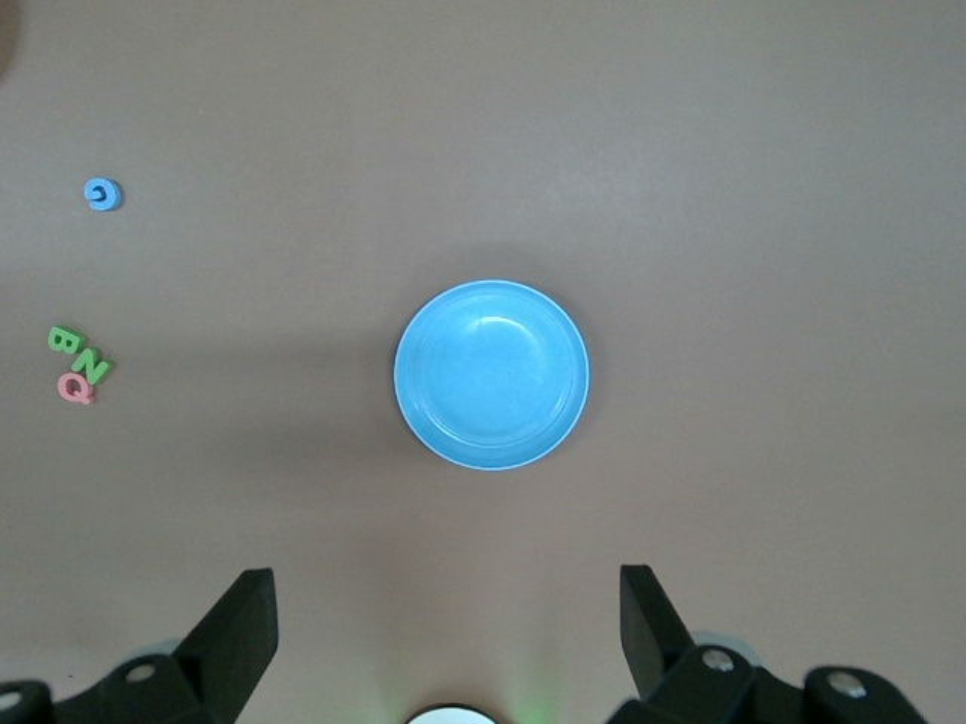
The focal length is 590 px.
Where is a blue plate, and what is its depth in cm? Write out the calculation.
Location: (492, 374)
Edges: (393, 376), (589, 376)
Size in pixels = 589 - 393 = 196 px
Real size ≈ 20.0 cm
Depth = focal length * real size / size in pixels = 590 * 20.0 / 196 = 60.2 cm
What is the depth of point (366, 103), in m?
0.570
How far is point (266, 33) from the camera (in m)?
0.559
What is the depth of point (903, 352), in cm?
60.7
